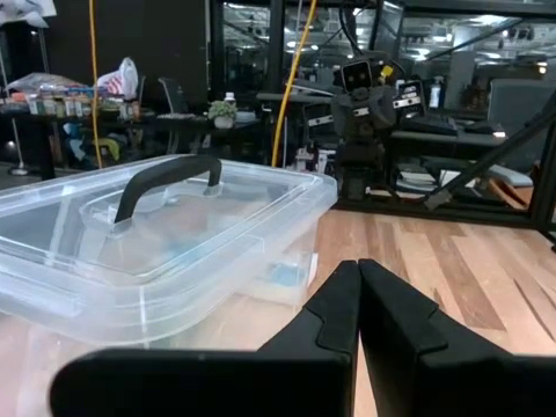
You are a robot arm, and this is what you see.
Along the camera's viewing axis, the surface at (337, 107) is 557 millimetres out.
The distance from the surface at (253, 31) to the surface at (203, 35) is 353 millimetres.
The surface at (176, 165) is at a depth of 276 millimetres.
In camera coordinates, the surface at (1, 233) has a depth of 256 millimetres.
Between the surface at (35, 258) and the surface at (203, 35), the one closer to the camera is the surface at (35, 258).
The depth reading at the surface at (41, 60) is 2946 millimetres.
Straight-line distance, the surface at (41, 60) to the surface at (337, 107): 3159 millimetres.
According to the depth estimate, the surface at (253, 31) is 2678 millimetres from the camera.
